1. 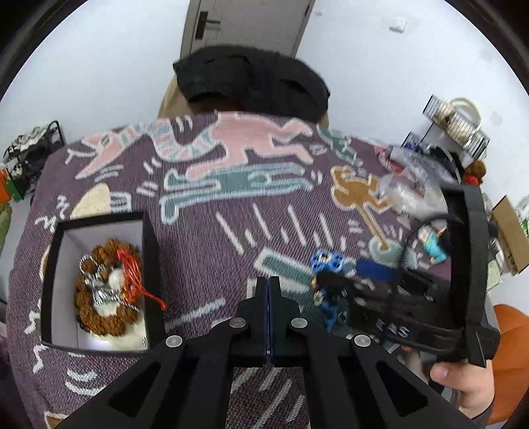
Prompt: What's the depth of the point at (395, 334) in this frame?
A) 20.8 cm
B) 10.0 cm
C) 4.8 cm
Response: B

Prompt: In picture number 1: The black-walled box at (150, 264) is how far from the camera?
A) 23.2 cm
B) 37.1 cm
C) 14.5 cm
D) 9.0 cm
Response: C

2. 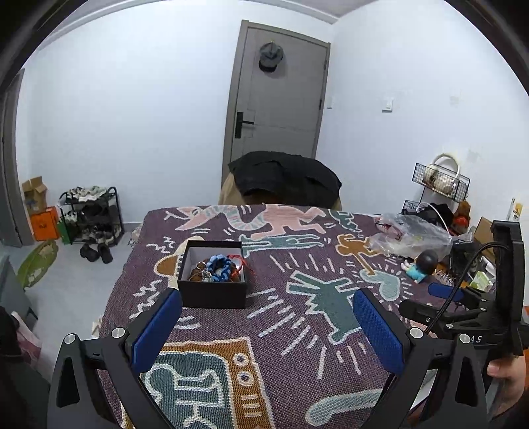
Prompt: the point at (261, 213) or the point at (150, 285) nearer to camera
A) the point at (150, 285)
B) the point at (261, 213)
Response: A

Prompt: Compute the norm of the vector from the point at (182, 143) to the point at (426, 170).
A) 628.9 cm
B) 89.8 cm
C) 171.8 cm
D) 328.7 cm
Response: C

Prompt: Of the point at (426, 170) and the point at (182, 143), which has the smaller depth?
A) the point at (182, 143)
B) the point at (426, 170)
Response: B

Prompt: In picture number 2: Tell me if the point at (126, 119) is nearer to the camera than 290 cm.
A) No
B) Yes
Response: B

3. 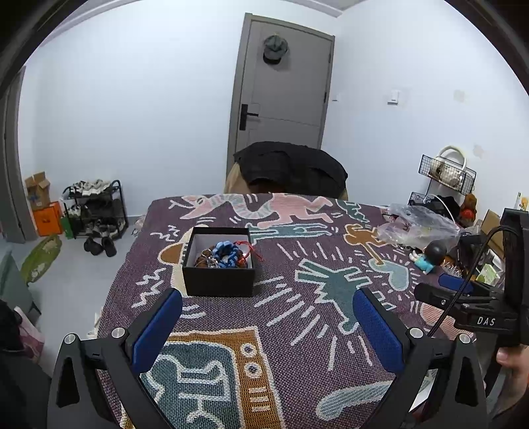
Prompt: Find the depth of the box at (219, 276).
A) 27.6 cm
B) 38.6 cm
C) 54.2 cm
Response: A

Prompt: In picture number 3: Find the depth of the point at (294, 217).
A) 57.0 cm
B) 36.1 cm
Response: A

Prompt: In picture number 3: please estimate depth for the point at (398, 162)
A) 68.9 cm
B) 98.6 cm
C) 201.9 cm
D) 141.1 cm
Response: B

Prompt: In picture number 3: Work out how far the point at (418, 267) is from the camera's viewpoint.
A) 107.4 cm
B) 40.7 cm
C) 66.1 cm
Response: B

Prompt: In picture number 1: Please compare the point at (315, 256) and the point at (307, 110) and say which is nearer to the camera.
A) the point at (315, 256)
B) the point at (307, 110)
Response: A

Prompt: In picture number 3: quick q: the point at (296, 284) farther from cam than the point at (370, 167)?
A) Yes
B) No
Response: B

